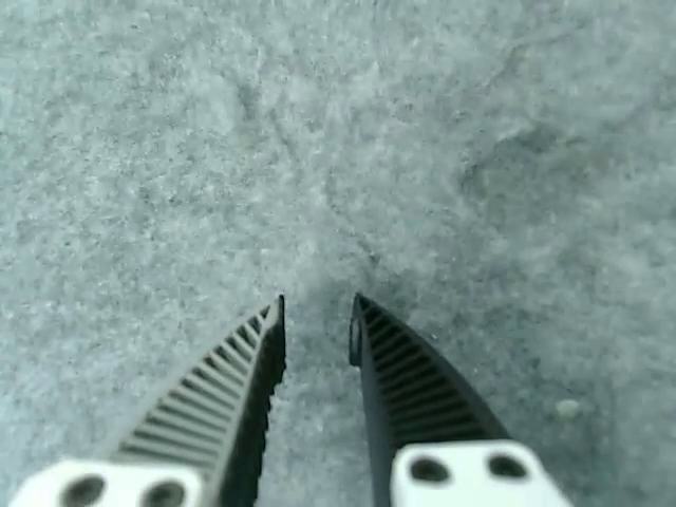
**Question:** For this image, determine the depth of pixel [318, 169]. Roughly is fine.
**Answer:** around 15cm

**Question:** Give me the depth of pixel [389, 77]. Roughly is fine.
**Answer:** around 16cm

**Question:** How far is pixel [343, 223] from me, looking through this camera? Roughly is fine.
**Answer:** around 15cm

**Question:** Give the depth of pixel [555, 97] relative to the camera. Roughly is fine.
**Answer:** around 15cm

